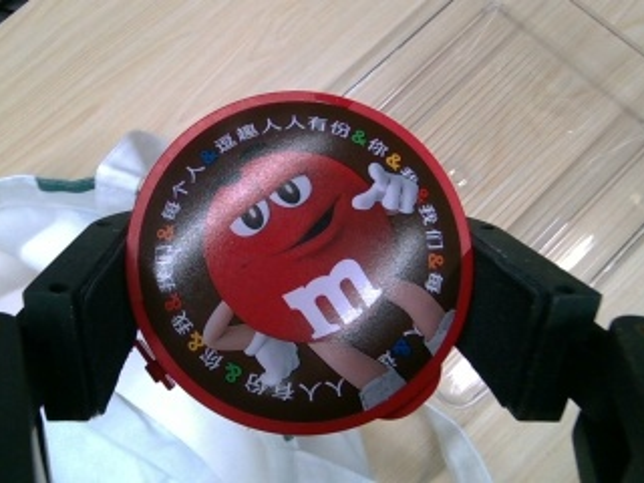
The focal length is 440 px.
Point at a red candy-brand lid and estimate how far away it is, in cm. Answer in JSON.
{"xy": [298, 266], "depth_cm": 8.4}
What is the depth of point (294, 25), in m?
0.336
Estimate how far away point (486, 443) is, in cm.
27.2
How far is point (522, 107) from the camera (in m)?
0.314
